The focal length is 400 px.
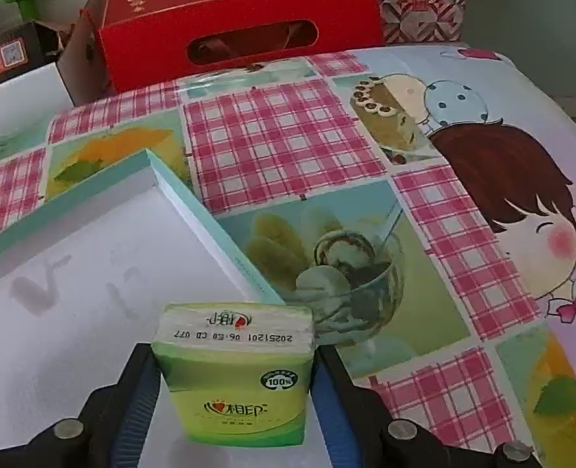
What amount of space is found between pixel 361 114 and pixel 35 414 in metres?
0.301

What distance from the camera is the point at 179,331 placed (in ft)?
0.375

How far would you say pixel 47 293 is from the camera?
208 millimetres

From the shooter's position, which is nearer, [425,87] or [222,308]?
[222,308]

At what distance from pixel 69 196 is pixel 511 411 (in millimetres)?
280

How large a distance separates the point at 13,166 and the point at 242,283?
0.243 m

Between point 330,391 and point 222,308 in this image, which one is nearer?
point 330,391

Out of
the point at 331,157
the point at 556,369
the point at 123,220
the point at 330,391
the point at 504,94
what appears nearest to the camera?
the point at 330,391

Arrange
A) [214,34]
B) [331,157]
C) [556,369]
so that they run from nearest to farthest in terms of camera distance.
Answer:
[556,369] < [331,157] < [214,34]

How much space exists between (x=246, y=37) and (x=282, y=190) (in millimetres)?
257

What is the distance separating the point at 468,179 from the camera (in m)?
0.257

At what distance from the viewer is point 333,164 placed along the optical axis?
10.55 inches

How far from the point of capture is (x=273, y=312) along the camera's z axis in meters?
0.120

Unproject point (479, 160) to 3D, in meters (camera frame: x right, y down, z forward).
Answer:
(0.142, -0.054, 0.266)

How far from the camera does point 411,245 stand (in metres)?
0.228

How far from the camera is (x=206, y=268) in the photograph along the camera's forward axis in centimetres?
21.7

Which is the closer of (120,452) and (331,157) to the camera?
(120,452)

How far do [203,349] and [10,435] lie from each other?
14.7 cm

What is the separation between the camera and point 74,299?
20.6 cm

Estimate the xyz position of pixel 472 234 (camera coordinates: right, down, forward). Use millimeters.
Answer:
(115, -1, 230)

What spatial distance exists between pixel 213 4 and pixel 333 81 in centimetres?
17.9

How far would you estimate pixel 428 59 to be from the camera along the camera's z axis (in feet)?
1.171

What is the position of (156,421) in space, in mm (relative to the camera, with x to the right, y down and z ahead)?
(-60, 89, 165)
